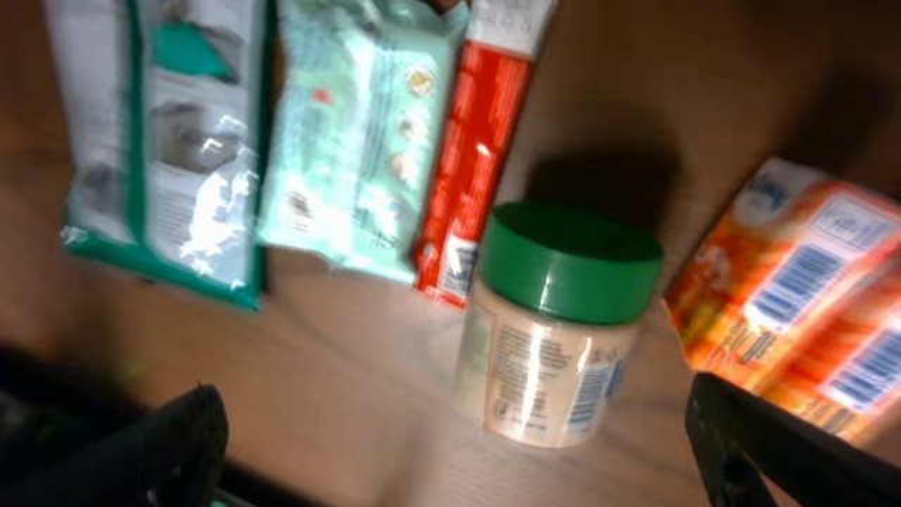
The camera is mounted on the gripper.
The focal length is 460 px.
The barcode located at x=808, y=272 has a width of 1.4 cm.
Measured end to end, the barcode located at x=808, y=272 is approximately 2.6 cm.
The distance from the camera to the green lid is 14.5 cm.
